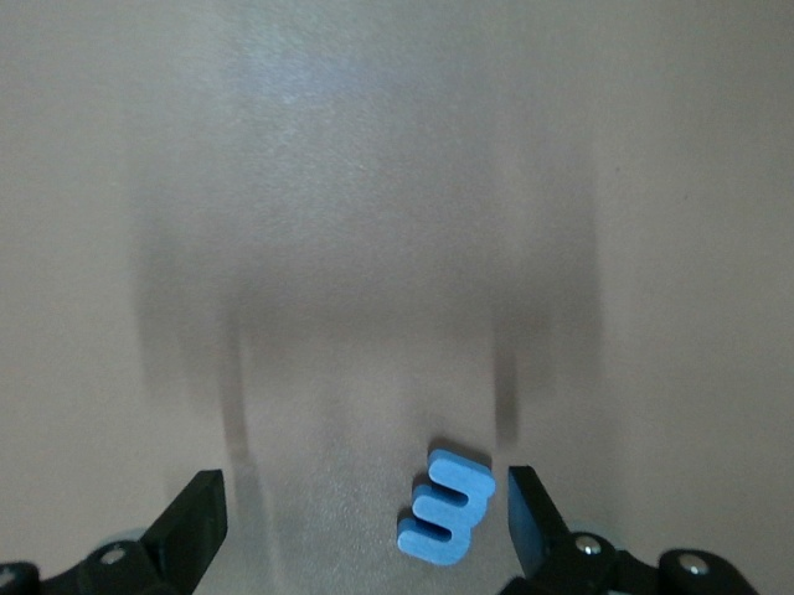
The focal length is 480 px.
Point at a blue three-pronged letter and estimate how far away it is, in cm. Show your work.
Position in the image: (447, 501)
Edge pixels: (424, 560), (468, 459)
Apparent span = √((468 - 424)² + (560 - 459)²) = 110 px
True span ≈ 3.8 cm
Distance = focal length × true span / apparent span = 480 × 3.8 / 110 = 16.6 cm
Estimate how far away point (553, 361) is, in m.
0.165
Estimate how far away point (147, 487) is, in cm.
16.6
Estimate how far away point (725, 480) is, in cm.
17.2
